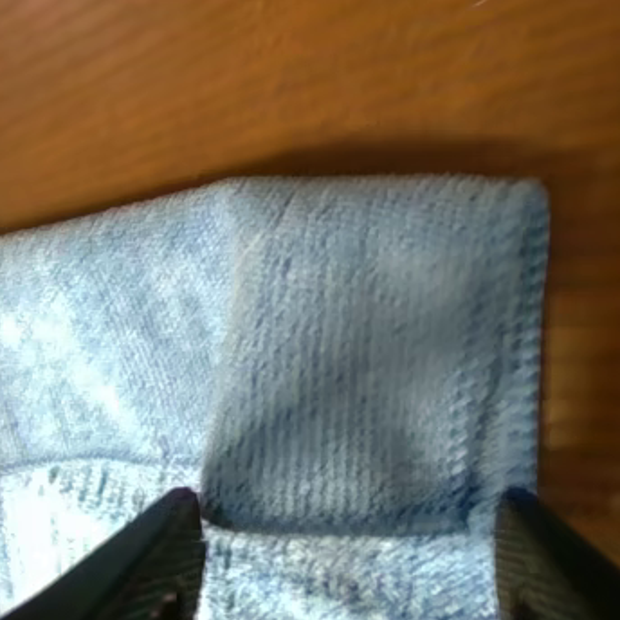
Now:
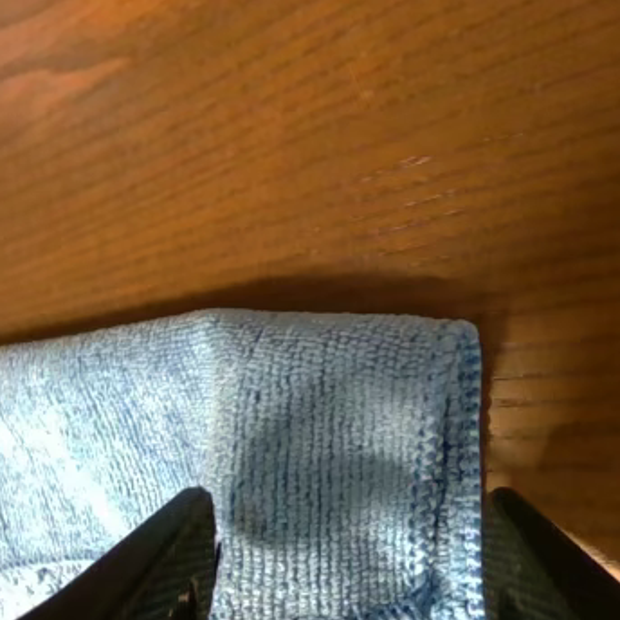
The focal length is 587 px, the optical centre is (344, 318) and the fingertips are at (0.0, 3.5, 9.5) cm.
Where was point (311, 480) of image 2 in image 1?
[344, 362]
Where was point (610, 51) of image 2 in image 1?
out of view
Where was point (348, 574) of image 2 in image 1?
[382, 467]
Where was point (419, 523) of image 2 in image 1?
[462, 417]
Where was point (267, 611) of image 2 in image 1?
[292, 503]
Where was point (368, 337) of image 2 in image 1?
[419, 196]
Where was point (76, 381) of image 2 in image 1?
[87, 263]
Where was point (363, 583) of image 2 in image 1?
[398, 478]
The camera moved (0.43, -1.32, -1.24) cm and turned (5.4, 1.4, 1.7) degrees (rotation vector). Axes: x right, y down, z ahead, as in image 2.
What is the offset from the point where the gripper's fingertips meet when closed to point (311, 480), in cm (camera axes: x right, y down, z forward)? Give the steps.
In image 1: (344, 362)
Lens distortion: small
Corrected for the turn = (344, 362) rotated by (-5.4, -1.4, -1.7) degrees = (332, 418)
Shift in y = 418 - 480 = -62 px
Pixels from centre = 418 - 318 = 100 px
Depth = (focal length * move down - pixels from centre * move ahead) / shift = (587 * (-1.32) - 100 * (-1.24)) / (-62) = (-774.84 - (-124)) / (-62) = -650.84 / (-62) = 10.5 cm
Right of the camera = (x - centre x) * depth / focal length = (311 - 344) * 10.5 / 587 = -0.6 cm
Down from the camera = (y - centre y) * depth / focal length = (480 - 318) * 10.5 / 587 = 2.9 cm
From the fingertips = (right, down, depth) - fingertips = (-0.6, 2.9, 10.5) - (0.0, 3.5, 9.5) = (-0.6, -0.6, 1.0) cm
If I closed now, would that point be between the fingertips? maybe
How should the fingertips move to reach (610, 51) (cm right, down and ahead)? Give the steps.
In image 1: out of view, so can't triangulate
Depth by eye ~ 9.2 cm
Right of the camera = (x - centre x) * depth / focal length = (610 - 344) * 9.2 / 587 = 4.2 cm
Down from the camera = (y - centre y) * depth / focal length = (51 - 318) * 9.2 / 587 = -4.2 cm
From the fingertips = (right, down, depth) - fingertips = (4.2, -4.2, 9.2) - (0.0, 3.5, 9.5) = (4.2, -7.7, -0.3) cm
If I closed now, would that point be between the fingertips? no
